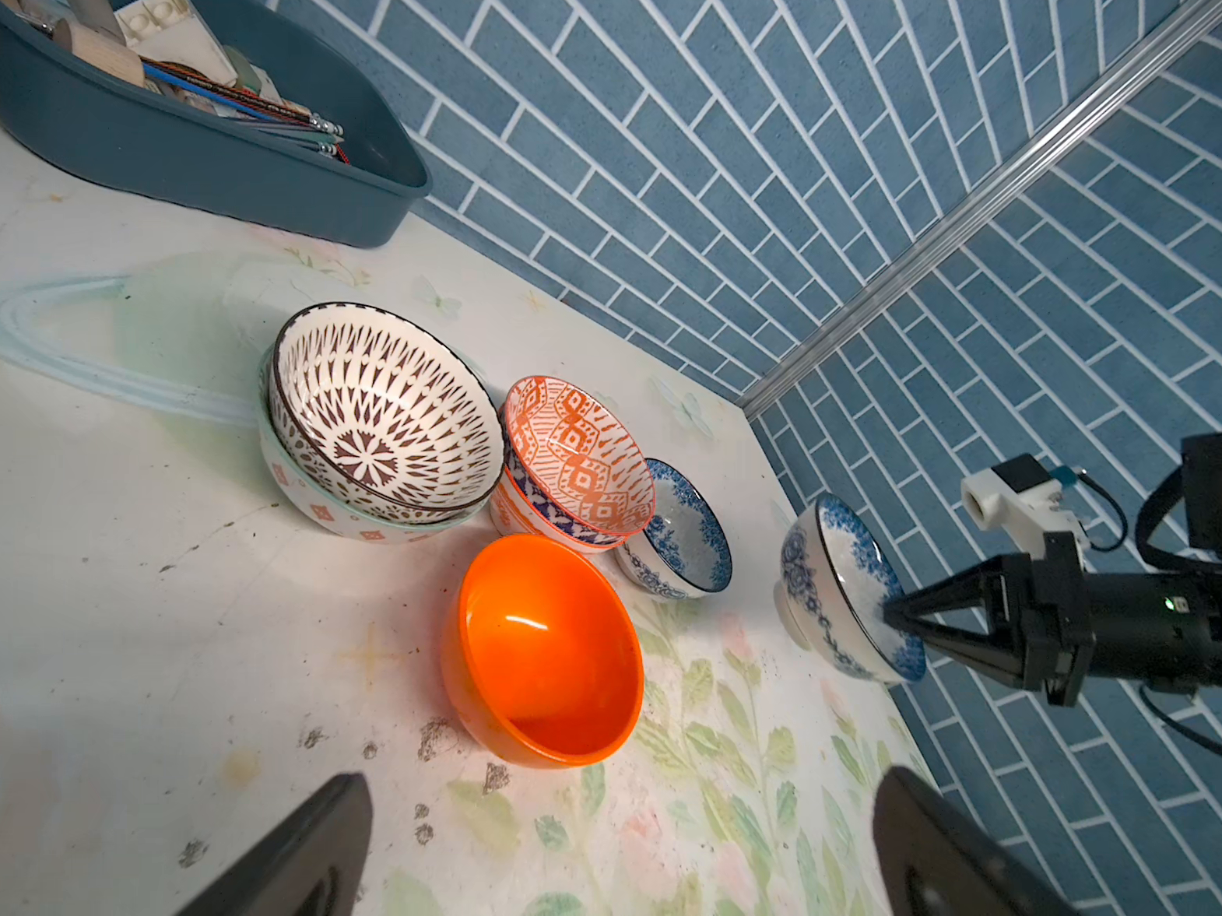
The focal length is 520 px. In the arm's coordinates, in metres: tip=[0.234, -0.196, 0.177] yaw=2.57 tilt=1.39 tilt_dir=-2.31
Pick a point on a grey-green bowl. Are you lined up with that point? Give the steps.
Grey-green bowl: pixel (327, 510)
Going straight down, the gripper lands: below the image
Gap right in the image ≈ -0.055 m
Gap up in the image ≈ 0.126 m
Image right, in the arm's axes = (cos(yaw), sin(yaw)) = (cos(2.57), sin(2.57)) = (-0.841, 0.541)
Image up, in the arm's axes = (-sin(yaw), cos(yaw)) = (-0.541, -0.841)
Move = gap right × image right + gap up × image up = -0.055 × (-0.841, 0.541) + 0.126 × (-0.541, -0.841) = (-0.022, -0.136) m
Target = tip + move = (0.234, -0.196) + (-0.022, -0.136) = (0.212, -0.332) m
Length of the move = √((-0.022)² + (-0.136)²) = 0.138 m
Lined up (within 0.02 m)? 0.138 ≥ 0.02, so no
